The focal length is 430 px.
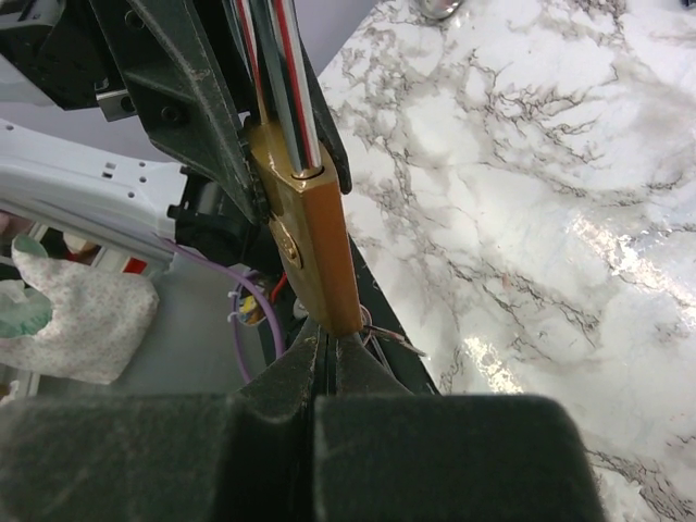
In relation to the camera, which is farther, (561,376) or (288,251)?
(561,376)

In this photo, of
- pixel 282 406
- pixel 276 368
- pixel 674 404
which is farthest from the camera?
pixel 674 404

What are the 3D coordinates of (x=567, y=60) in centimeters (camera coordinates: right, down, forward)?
(18.0, -16.9, 35.1)

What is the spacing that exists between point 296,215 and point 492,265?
0.266 metres

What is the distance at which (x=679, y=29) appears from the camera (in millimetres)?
297

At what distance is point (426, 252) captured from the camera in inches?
14.96

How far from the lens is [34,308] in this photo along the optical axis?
0.621 meters

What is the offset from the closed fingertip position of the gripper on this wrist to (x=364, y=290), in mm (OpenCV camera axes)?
(20, 7, 269)

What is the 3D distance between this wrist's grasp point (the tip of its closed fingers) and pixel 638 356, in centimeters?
20.0

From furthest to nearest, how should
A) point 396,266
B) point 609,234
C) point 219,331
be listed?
1. point 219,331
2. point 396,266
3. point 609,234

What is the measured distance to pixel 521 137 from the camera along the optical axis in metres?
0.354

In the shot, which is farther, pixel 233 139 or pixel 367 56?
pixel 367 56

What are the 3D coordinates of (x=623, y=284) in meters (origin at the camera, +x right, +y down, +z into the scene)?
(0.170, 0.013, 0.263)

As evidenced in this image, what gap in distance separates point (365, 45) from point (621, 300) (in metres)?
0.480

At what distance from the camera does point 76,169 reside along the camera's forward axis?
378 mm

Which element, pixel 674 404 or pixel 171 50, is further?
pixel 674 404

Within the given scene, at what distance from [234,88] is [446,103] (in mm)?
364

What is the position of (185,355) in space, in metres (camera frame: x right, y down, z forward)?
(-0.237, 0.132, 0.611)

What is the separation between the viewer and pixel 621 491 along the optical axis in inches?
8.97

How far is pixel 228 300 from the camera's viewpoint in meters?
0.581

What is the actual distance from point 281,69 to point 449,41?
45.3 cm

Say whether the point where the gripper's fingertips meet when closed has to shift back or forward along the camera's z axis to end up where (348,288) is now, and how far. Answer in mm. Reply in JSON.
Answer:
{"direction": "back", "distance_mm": 44}

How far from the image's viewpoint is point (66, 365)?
0.660 metres

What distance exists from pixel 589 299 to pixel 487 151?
0.161 m

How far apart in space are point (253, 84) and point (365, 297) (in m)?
0.320

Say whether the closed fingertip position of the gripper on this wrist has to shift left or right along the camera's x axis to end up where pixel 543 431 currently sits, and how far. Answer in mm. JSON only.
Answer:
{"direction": "right", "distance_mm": 21}

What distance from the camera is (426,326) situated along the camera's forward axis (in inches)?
13.84
